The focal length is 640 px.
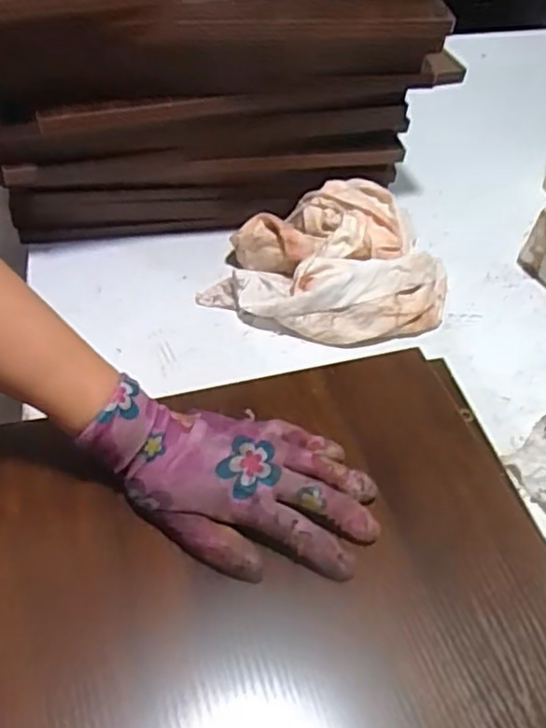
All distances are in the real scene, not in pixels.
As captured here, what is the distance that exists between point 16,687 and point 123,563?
0.307 feet

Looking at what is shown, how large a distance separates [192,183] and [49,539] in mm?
391

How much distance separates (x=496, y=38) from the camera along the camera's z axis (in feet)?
3.497

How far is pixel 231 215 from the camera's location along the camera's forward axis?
694 millimetres

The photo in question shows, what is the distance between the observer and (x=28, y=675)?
33.4cm

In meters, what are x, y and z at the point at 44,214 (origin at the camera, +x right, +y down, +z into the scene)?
(-0.234, -0.143, 0.664)

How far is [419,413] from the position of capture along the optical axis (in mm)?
476

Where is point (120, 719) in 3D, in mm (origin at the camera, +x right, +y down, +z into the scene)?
(-85, 199, 323)

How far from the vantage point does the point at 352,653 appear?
1.169ft

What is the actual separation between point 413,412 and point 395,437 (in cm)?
2.7

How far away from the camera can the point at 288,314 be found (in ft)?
1.915

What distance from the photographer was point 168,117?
1.832ft

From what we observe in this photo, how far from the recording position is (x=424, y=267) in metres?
0.608

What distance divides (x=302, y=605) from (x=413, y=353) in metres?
0.244

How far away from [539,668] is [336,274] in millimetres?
354

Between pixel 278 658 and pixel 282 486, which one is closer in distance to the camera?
pixel 278 658

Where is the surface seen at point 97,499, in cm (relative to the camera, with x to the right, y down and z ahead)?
(-11.8, 9.4, 40.8)

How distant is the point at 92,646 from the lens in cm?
35.1

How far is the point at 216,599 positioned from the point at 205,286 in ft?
1.130
